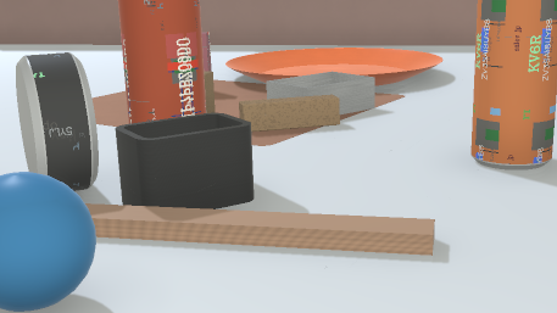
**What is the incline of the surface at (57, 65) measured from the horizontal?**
25 deg

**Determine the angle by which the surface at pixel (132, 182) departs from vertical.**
0 deg

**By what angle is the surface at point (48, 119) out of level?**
76 deg

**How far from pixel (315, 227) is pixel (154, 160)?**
0.100 m

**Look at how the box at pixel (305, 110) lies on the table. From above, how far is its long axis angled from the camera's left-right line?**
14 deg

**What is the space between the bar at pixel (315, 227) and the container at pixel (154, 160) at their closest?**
0.006 m

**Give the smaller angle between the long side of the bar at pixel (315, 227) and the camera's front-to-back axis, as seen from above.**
76 deg

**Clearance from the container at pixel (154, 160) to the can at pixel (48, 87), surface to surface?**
0.012 m

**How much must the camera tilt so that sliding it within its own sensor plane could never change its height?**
76 deg

